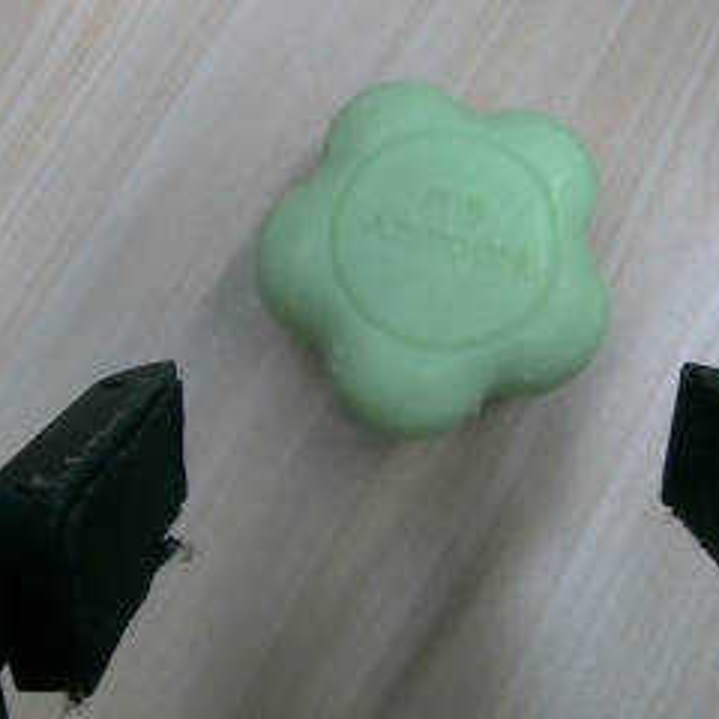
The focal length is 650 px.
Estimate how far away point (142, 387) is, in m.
0.084
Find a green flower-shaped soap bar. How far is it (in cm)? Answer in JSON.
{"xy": [426, 271], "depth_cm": 11.1}
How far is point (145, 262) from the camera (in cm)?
14.6
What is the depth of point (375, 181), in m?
0.114
